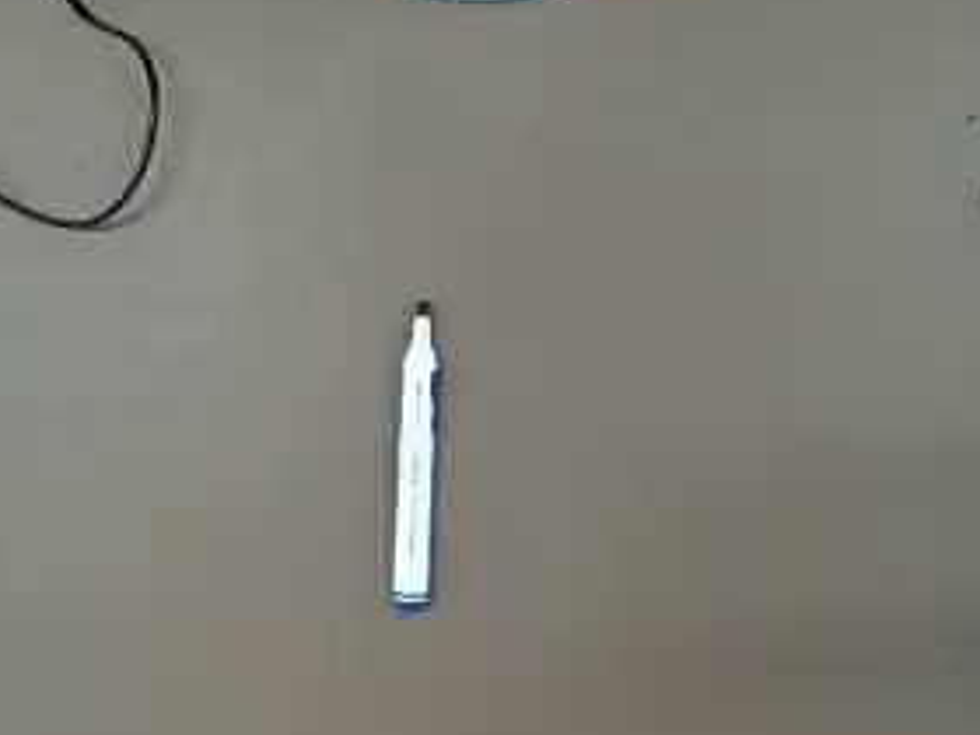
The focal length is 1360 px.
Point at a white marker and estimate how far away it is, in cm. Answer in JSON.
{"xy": [418, 369], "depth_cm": 60.1}
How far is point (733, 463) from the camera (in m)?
0.60
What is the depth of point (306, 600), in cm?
62.0
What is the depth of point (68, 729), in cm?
63.1
